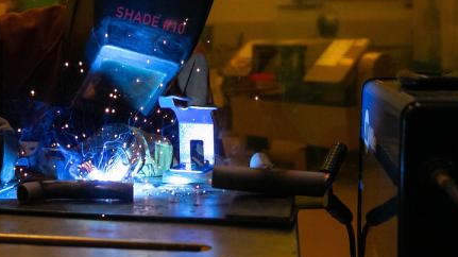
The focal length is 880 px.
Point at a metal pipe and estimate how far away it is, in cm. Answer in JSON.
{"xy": [74, 190], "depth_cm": 141.7}
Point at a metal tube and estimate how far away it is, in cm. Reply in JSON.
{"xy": [271, 181], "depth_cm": 142.2}
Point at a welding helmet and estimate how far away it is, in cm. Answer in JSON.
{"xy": [133, 23], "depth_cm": 162.4}
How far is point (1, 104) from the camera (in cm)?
204.8
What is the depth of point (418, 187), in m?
1.18
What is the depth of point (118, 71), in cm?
171.4
